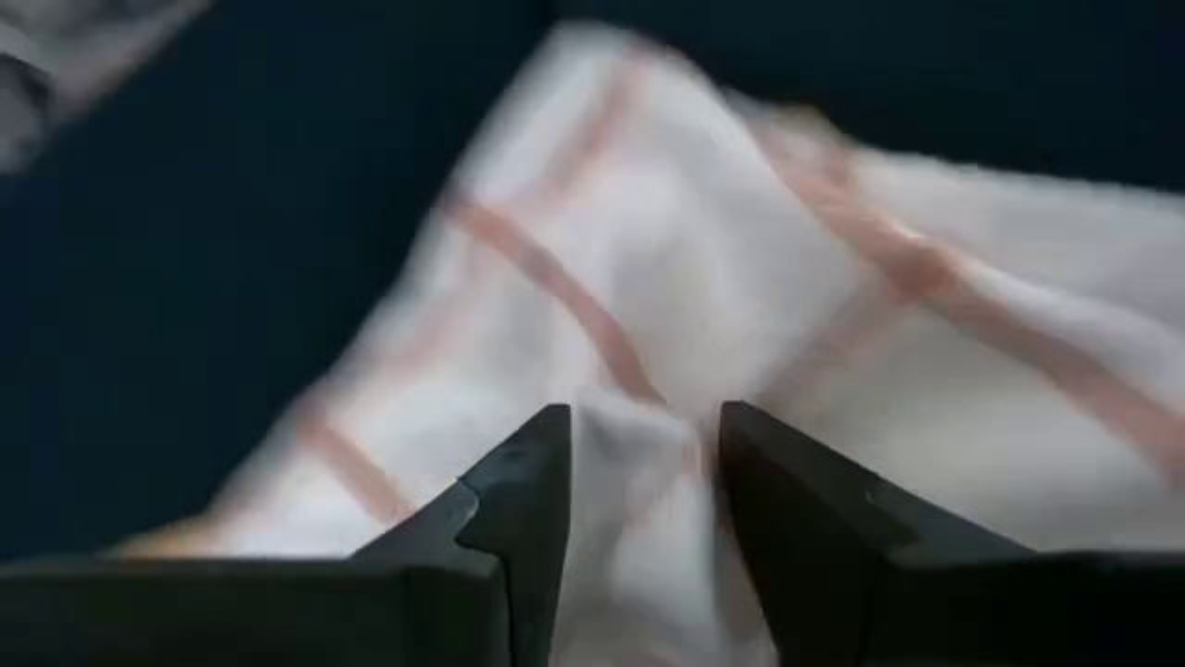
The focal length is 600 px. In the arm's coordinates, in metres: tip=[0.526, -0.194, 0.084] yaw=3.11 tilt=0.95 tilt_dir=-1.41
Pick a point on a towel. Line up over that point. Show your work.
Towel: at (637, 436)
Going straight down, the gripper lands at: (646, 435)
Error right in the image ≈ -0.001 m
Error up in the image ≈ -0.002 m
Image right, in the arm's axes = (cos(yaw), sin(yaw)) = (cos(3.11), sin(3.11)) = (-1.000, 0.032)
Image up, in the arm's axes = (-sin(yaw), cos(yaw)) = (-0.032, -1.000)
Move = error right × image right + error up × image up = -0.001 × (-1.000, 0.032) + (-0.002) × (-0.032, -1.000) = (0.001, 0.002) m
Target = tip + move = (0.526, -0.194) + (0.001, 0.002) = (0.527, -0.192) m
Length of the move = √(0.001² + 0.002²) = 0.002 m
Lined up before the move (within 0.02 m)? 0.002 < 0.02, so yes
